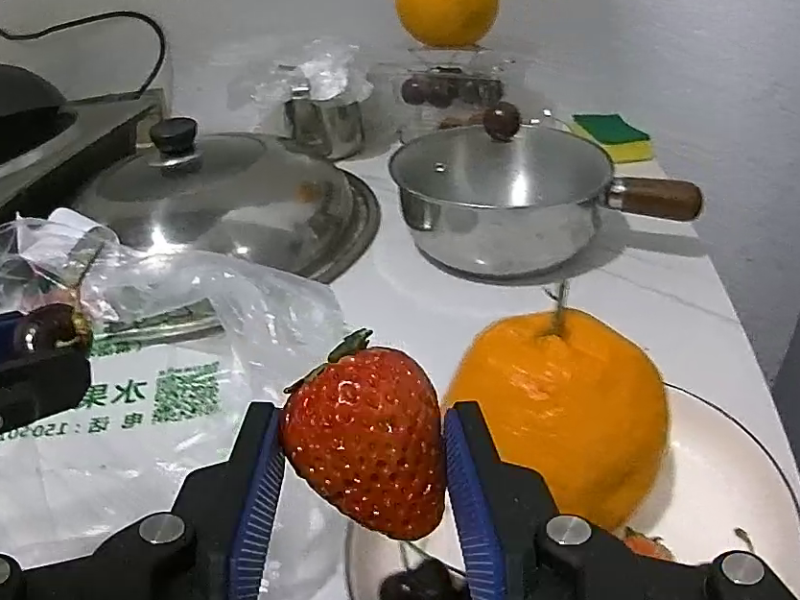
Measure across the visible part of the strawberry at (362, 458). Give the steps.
Real size ~ 3.1 cm
Endpoints: (323, 498), (433, 388)
Size in the image = sqrt((433 - 323)**2 + (498 - 388)**2) = 156 px
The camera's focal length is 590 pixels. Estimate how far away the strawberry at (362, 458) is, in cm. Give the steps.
Distance = focal length * real size / size in the image = 590 * 3.1 / 156 = 11.7 cm
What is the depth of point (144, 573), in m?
0.07
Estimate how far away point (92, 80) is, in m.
0.76
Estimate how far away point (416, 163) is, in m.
0.45
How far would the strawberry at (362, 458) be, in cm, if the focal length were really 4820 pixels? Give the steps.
Distance = focal length * real size / size in the image = 4820 * 3.1 / 156 = 95.8 cm
